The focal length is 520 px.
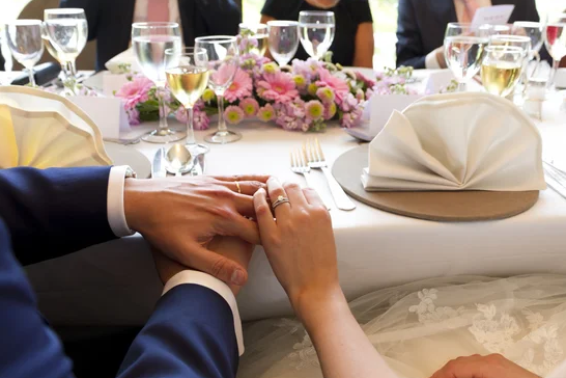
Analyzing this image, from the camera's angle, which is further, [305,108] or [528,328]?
[305,108]

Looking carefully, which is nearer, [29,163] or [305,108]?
[29,163]

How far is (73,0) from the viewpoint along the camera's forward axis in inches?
102

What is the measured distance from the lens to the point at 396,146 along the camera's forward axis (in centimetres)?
86

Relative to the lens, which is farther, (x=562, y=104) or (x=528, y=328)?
(x=562, y=104)

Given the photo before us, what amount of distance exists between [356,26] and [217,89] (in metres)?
1.91

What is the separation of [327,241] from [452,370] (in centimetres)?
26

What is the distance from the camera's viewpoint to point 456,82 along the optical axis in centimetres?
126

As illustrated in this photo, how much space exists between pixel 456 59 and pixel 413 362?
711 mm

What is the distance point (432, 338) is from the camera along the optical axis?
0.80 metres

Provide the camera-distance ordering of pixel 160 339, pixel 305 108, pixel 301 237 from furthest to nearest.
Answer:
1. pixel 305 108
2. pixel 301 237
3. pixel 160 339

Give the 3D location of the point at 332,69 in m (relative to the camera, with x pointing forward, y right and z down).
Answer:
(1.29, 0.12, -0.30)

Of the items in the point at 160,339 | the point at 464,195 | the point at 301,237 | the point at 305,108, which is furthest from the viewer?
the point at 305,108

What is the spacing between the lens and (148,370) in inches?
21.8

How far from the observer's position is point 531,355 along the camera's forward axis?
2.48 feet

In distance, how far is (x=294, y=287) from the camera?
71 centimetres

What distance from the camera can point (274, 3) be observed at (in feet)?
8.96

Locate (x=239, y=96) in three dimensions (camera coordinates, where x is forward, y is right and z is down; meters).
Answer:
(1.19, -0.10, -0.21)

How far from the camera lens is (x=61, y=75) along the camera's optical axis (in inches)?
60.0

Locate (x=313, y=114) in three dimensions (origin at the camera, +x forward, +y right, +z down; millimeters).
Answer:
(1170, 69, -166)

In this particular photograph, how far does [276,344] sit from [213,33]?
7.47 ft

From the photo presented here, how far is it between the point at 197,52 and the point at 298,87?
30 centimetres

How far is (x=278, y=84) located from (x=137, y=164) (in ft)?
1.35
